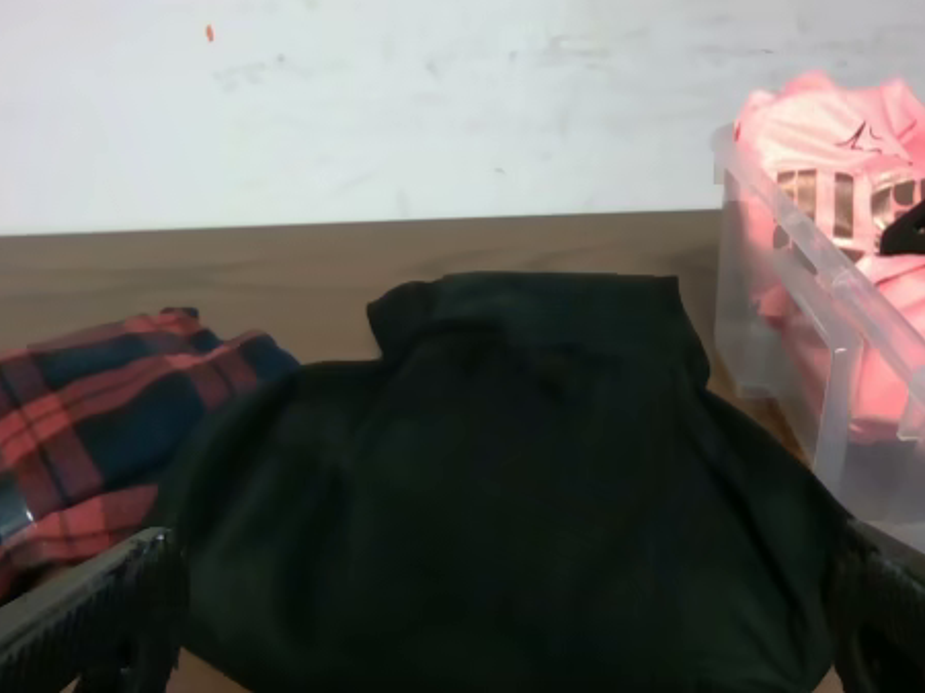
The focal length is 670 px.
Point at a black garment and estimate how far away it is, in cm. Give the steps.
Position in the image: (483, 511)
Endpoints: (165, 482), (815, 482)
Size in the image = 815 - 165 = 650 px
Actual size ≈ 26.5 cm
Distance = focal length · actual size / size in the image = 670 · 26.5 / 650 = 27.3 cm
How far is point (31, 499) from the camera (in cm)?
26.6
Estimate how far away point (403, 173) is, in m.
0.588
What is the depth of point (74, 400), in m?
0.298
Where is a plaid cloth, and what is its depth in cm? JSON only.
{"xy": [1, 456], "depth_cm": 27.6}
